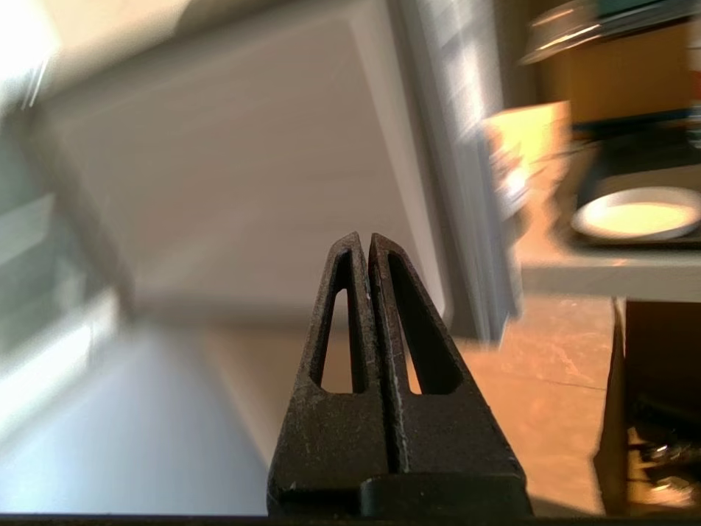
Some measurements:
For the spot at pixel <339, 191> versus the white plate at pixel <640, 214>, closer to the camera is the spot at pixel <339, 191>.
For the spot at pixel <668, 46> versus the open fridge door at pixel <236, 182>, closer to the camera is the open fridge door at pixel <236, 182>.
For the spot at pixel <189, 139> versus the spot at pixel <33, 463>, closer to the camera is the spot at pixel <189, 139>.
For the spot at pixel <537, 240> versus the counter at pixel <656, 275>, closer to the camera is the counter at pixel <656, 275>.
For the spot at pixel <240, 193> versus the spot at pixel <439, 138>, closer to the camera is the spot at pixel <439, 138>.
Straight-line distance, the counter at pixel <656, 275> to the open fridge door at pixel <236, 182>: 40.3 centimeters.
